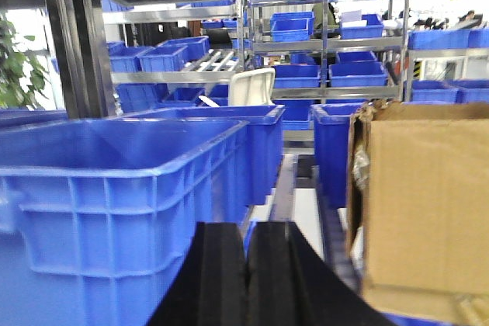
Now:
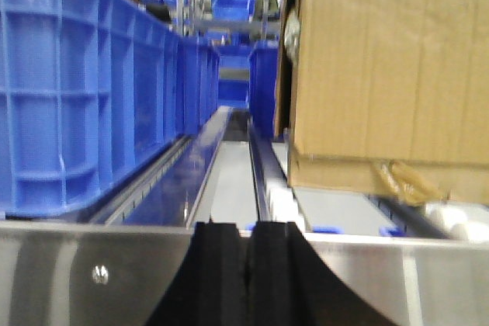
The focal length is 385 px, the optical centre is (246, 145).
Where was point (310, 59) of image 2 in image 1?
[381, 193]
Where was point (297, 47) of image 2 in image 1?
[367, 181]
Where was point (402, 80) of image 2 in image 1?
[481, 216]
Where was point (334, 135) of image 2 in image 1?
[409, 267]
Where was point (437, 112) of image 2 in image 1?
out of view
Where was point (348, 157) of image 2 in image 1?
[425, 288]
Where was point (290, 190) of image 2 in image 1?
hidden
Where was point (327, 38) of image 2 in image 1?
[398, 174]
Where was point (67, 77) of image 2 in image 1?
[160, 252]
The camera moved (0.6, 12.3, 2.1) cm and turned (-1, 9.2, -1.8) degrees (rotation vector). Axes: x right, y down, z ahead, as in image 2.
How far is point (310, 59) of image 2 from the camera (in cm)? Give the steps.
Same point in image 1: (381, 193)
Lens distortion: small
Corrected for the turn = (381, 193) rotated by (1, -9.2, 1.8) degrees = (313, 187)
Parallax in y = 187 − 59 = 128 px
Pixels from centre = 187 − 145 = 42 px
Depth = (focal length × move down − pixels from centre × move ahead) ÷ parallax = (385 × 12.3 − 42 × 2.1) ÷ 128 = (4735.5 − 88.2) ÷ 128 = 4647.3 ÷ 128 = 36.3 cm
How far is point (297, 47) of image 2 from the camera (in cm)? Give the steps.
Same point in image 1: (367, 181)
Lens distortion: small
Corrected for the turn = (367, 181) rotated by (1, -9.2, 1.8) degrees = (301, 176)
Parallax in y = 176 − 47 = 129 px
Pixels from centre = 176 − 145 = 31 px
Depth = (focal length × move down − pixels from centre × move ahead) ÷ parallax = (385 × 12.3 − 31 × 2.1) ÷ 129 = (4735.5 − 65.1) ÷ 129 = 4670.4 ÷ 129 = 36.2 cm
